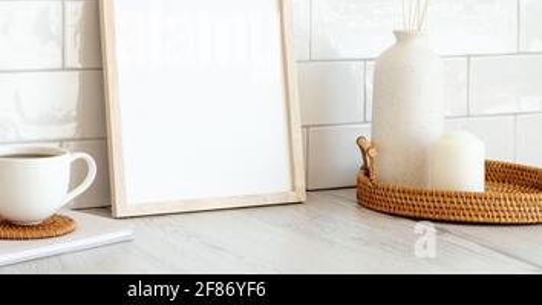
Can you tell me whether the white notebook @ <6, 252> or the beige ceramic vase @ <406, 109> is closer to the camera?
Going with the white notebook.
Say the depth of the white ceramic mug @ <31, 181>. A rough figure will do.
Approximately 170 centimeters.
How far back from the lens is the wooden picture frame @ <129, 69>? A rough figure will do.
About 189 centimeters.
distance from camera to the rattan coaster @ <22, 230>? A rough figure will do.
172 centimeters.
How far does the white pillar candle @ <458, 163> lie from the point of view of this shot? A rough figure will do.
Close to 188 centimeters.
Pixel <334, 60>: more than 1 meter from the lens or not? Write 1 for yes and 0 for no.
1
